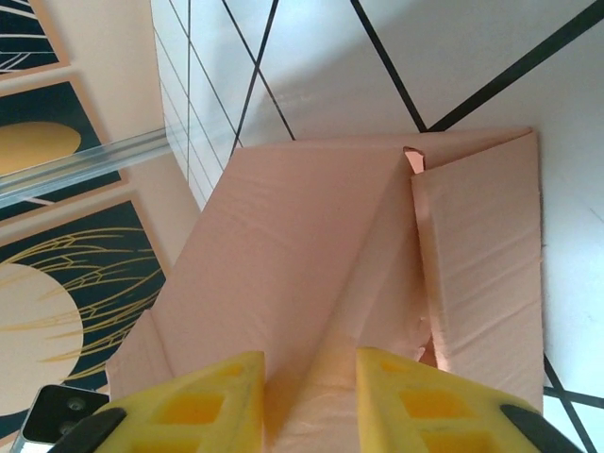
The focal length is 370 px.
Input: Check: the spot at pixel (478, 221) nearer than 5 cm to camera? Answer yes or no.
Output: No
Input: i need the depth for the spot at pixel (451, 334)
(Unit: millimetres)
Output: 100 mm
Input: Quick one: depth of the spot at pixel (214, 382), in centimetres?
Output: 7.3 cm
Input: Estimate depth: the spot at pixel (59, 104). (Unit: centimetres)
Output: 54.9 cm
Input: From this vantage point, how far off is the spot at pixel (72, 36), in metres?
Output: 0.443 m
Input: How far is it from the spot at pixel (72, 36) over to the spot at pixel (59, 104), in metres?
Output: 0.143 m
